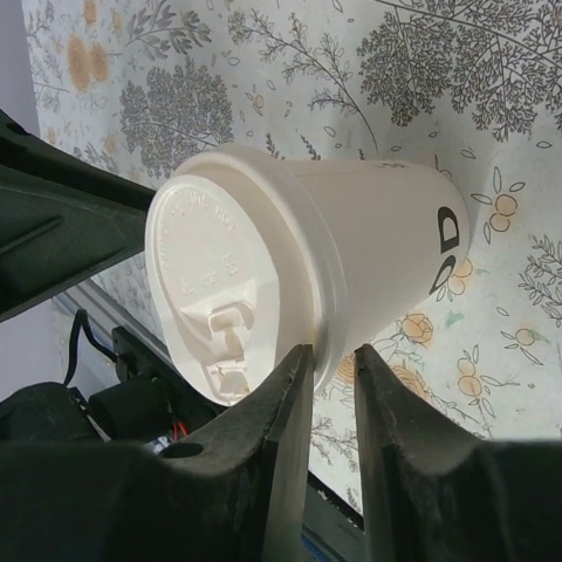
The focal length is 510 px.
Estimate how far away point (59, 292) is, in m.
0.201
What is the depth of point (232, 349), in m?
0.161
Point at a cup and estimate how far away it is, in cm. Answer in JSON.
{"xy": [301, 248], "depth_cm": 14.0}
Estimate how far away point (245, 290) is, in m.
0.151
